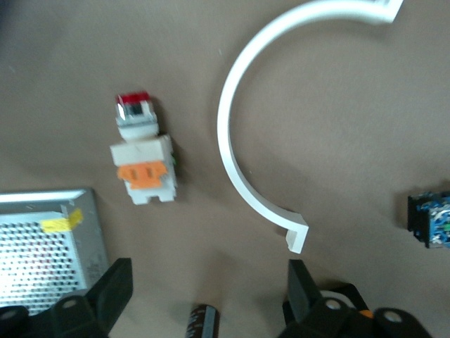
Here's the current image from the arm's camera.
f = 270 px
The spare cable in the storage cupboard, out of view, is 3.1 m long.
Q1. From the end effector's own viewpoint, up or down to point at the spot at x=145, y=158?
A1. up

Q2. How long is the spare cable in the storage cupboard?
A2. The spare cable is 3.1 m long.

Q3. Would the spot at x=145, y=158 remain out ahead of the end effector after it moves 8 cm forward?
A3. no

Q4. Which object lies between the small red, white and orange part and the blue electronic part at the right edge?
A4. The white curved piece

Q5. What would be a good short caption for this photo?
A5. Assorted parts on a plain surface below a black gripper

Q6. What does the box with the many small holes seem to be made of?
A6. It seems to be made of metal.

